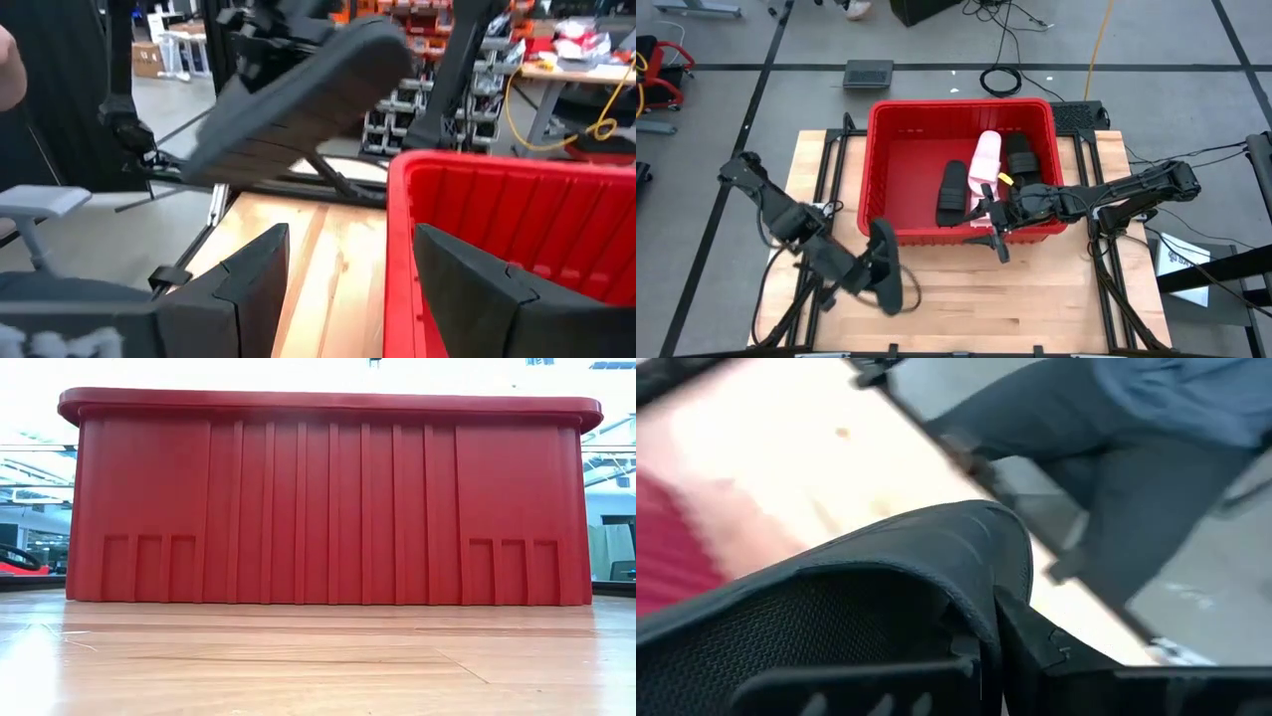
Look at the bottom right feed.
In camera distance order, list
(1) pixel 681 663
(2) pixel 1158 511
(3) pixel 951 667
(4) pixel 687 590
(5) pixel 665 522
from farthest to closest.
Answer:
1. (2) pixel 1158 511
2. (5) pixel 665 522
3. (4) pixel 687 590
4. (1) pixel 681 663
5. (3) pixel 951 667

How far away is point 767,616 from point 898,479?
359mm

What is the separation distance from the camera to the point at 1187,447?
1.971ft

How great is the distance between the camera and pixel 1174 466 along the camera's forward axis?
59.6cm

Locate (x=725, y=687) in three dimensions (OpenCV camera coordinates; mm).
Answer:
(-54, 34, 74)

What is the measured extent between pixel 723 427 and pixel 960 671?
0.57m

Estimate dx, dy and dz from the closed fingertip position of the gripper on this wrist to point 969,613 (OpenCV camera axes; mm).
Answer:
(-7, -2, -35)

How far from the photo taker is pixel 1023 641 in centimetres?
6.7

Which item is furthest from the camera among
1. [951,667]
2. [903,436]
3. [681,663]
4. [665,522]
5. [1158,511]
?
[1158,511]

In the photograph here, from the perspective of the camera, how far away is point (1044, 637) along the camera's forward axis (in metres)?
0.07

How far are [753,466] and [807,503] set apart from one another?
10.2 cm

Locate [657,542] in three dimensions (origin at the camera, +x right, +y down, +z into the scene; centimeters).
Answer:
(-28.9, 0.2, 30.9)

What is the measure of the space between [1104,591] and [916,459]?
0.28 m

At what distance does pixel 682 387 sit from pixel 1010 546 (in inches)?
23.49

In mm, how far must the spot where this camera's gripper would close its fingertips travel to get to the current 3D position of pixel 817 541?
337

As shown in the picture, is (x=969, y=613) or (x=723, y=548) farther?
(x=723, y=548)

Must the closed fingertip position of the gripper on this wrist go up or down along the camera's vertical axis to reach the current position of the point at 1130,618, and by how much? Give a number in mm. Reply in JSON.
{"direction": "down", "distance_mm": 67}

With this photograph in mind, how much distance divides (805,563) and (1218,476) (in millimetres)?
776

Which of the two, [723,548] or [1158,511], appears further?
[1158,511]

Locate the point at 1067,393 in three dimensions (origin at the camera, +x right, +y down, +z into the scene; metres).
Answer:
(0.202, -0.266, 0.580)

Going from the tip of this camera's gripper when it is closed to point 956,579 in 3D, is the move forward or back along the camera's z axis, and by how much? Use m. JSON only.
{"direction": "back", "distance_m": 0.030}

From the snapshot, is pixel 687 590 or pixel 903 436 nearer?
pixel 687 590

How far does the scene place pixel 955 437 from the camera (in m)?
0.43

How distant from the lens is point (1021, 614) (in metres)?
0.08

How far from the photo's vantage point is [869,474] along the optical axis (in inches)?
16.81

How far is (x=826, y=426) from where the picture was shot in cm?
45.8

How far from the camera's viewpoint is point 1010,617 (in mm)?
79
